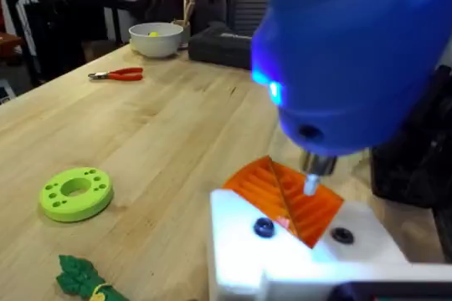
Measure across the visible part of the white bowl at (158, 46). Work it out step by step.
Physical size ≈ 13.8 cm
Edges: (130, 40), (181, 40)
Apparent size = 181 - 130 = 51 px
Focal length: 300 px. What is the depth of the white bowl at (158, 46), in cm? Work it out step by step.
Depth = focal length * physical size / apparent size = 300 * 13.8 / 51 = 81.2 cm
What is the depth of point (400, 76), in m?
0.069
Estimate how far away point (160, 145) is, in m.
0.512
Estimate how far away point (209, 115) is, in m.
0.597
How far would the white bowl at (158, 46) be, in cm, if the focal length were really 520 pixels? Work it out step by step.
Depth = focal length * physical size / apparent size = 520 * 13.8 / 51 = 140.7 cm
